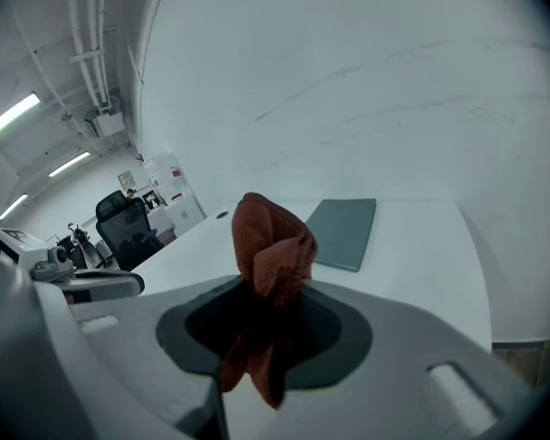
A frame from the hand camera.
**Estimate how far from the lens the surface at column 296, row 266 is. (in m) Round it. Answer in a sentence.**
Relative to the camera, the surface at column 296, row 266 sits at a depth of 0.09 m.

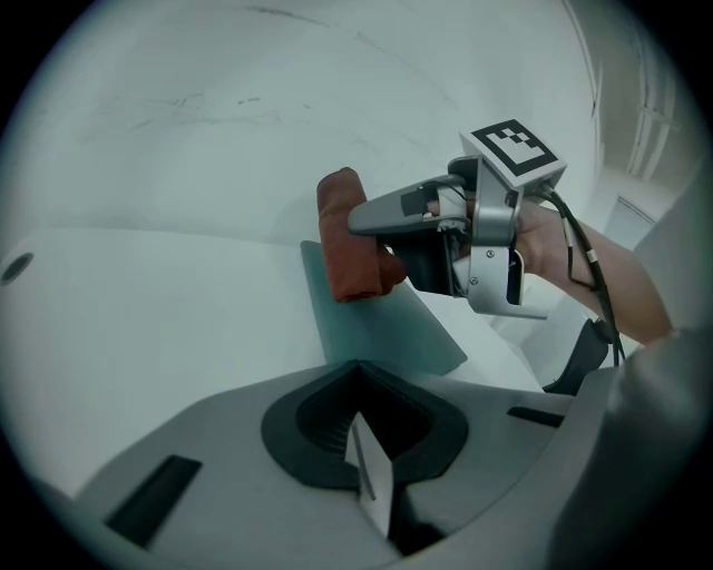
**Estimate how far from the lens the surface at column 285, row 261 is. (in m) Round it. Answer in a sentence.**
Relative to the camera, the surface at column 285, row 261 sits at a depth of 0.21 m.

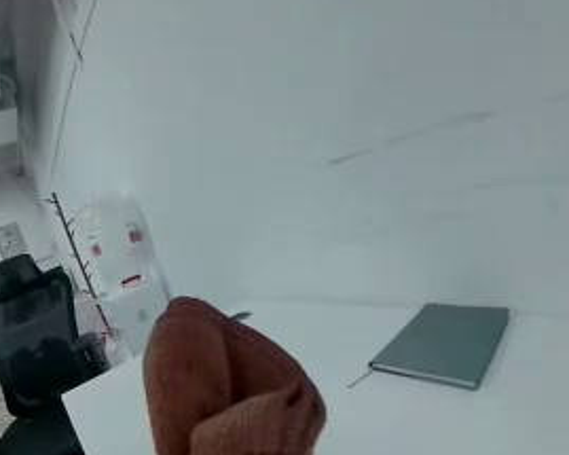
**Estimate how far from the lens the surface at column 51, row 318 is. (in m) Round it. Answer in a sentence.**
Relative to the camera, the surface at column 51, row 318 sits at a depth of 1.15 m.

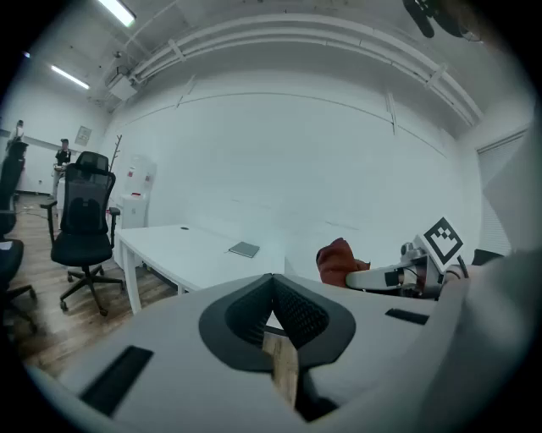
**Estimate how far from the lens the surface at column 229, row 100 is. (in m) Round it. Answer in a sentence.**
Relative to the camera, the surface at column 229, row 100 sits at a depth of 1.07 m.

